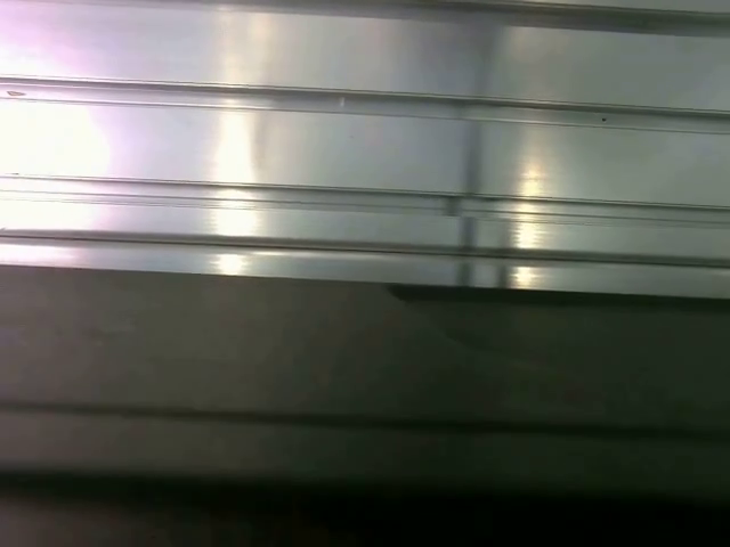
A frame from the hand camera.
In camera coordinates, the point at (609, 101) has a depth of 199 mm.
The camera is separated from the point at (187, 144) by 204 mm.
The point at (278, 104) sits 199 mm from the camera.
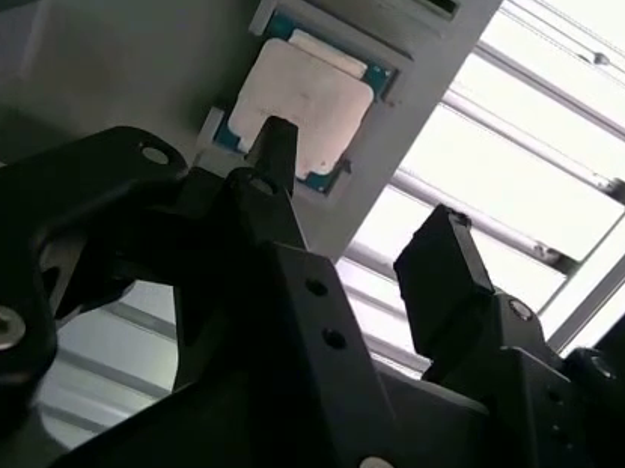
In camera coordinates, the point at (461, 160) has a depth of 241 mm.
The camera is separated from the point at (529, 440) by 80 mm.
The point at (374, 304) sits 276 mm from the camera.
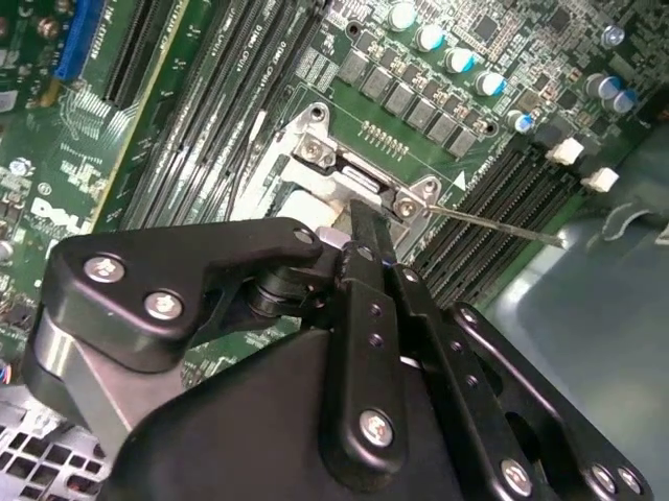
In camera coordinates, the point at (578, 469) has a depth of 81 mm.
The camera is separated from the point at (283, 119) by 166 mm.
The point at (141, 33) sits 145 mm from the camera.
